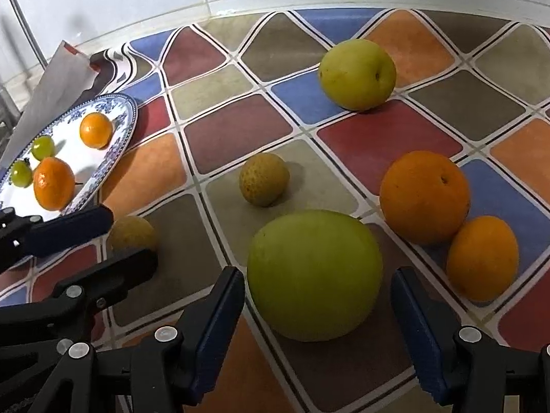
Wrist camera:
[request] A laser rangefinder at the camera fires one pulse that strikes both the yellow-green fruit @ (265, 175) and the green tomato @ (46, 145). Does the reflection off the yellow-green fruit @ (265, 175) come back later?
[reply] No
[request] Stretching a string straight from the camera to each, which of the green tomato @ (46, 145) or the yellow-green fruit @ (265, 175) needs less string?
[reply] The yellow-green fruit
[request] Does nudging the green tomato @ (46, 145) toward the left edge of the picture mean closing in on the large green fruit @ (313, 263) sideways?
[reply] No
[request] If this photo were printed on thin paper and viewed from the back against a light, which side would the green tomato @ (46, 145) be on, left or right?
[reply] Right
